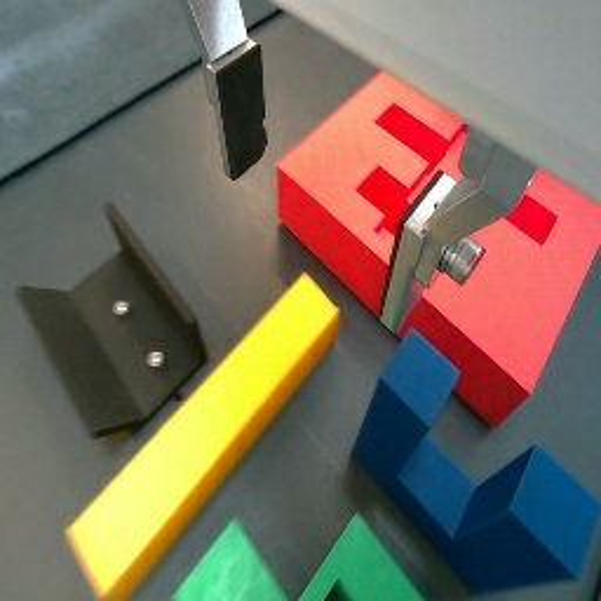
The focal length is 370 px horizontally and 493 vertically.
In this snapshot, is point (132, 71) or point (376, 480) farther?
point (132, 71)

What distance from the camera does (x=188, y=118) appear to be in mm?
425

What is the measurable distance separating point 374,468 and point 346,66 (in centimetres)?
39.0

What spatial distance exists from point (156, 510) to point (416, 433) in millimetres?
150

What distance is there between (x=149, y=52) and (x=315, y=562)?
0.447 metres

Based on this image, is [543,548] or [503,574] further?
[503,574]

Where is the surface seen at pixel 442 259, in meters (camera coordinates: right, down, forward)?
(0.047, -0.010, 0.115)

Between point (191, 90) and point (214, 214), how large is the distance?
16.4cm

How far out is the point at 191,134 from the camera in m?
0.412

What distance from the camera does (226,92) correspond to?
13.3cm

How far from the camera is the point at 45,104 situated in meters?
0.387

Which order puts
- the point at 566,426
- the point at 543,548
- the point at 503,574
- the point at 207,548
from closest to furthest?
1. the point at 543,548
2. the point at 503,574
3. the point at 207,548
4. the point at 566,426

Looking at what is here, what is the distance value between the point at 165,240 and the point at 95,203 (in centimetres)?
8.6

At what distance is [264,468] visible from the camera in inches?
10.22

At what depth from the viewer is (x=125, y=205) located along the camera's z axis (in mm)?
364

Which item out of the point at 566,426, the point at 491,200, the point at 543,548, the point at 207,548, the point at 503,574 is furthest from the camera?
the point at 566,426

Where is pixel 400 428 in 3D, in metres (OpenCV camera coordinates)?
(0.056, 0.051, 0.193)

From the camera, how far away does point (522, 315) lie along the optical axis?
25.5cm

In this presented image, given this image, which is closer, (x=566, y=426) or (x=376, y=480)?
(x=376, y=480)

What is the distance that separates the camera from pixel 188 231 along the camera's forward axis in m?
0.351

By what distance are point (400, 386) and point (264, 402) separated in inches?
3.83

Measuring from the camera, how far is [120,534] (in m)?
0.206

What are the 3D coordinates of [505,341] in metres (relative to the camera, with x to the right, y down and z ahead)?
(0.143, 0.021, 0.245)
